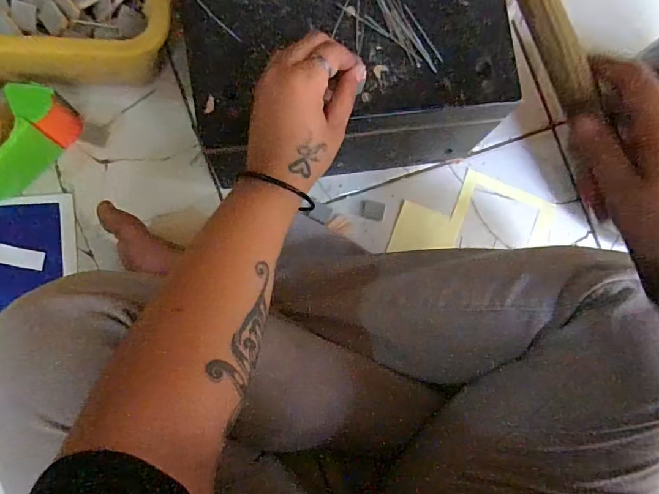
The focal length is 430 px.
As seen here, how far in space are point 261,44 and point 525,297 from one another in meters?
0.29

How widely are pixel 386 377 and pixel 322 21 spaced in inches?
12.08

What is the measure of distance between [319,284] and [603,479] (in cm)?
26.6

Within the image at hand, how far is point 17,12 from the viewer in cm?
42.5

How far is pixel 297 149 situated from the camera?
12.24 inches

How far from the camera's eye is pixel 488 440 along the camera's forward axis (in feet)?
1.06

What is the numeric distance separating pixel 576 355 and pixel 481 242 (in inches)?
8.67

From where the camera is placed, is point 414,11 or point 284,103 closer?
point 284,103

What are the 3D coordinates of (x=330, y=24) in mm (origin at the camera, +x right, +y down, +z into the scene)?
(1, -184, 387)

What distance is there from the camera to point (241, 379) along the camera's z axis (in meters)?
0.26

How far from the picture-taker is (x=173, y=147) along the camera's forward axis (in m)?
0.49

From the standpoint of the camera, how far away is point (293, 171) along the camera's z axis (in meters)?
0.32

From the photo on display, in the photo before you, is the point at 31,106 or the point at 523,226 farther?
the point at 523,226

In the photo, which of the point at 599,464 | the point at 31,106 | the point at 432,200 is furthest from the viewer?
the point at 432,200

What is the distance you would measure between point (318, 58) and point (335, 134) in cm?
5.0

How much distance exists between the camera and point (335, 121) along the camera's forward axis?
12.84 inches

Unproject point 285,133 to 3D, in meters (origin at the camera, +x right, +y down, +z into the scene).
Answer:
(-0.030, -0.076, 0.309)

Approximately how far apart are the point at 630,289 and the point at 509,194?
24.0 centimetres

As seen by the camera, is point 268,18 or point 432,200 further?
point 432,200

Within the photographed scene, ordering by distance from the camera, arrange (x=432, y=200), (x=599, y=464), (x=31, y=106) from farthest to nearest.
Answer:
(x=432, y=200) → (x=31, y=106) → (x=599, y=464)

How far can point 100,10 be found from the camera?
445 mm

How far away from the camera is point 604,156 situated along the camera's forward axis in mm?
266

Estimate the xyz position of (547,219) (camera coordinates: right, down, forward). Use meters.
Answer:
(0.259, -0.030, 0.518)
